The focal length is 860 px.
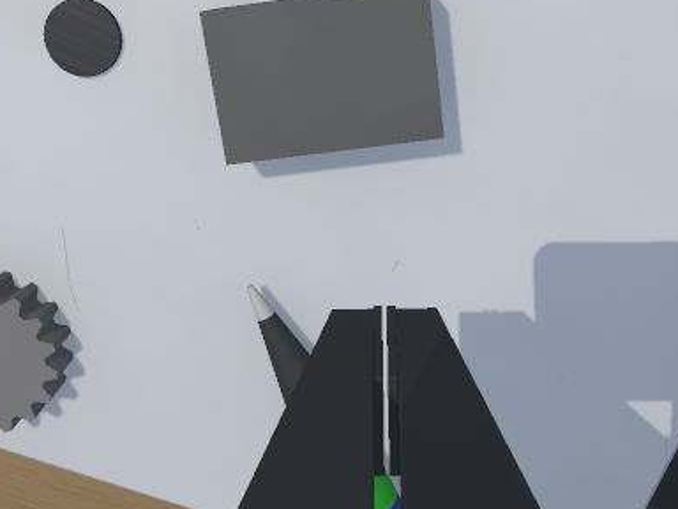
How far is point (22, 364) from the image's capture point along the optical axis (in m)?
0.25

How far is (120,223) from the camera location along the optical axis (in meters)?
0.25

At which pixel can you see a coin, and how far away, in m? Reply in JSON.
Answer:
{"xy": [83, 37], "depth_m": 0.232}

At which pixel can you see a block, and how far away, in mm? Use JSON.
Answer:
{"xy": [323, 73], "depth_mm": 211}

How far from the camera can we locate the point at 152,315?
0.848ft

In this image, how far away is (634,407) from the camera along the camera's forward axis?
26.1 cm

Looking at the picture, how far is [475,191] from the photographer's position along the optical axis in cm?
24.2

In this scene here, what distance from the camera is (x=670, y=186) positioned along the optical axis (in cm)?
23.9

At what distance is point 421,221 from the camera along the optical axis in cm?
24.6
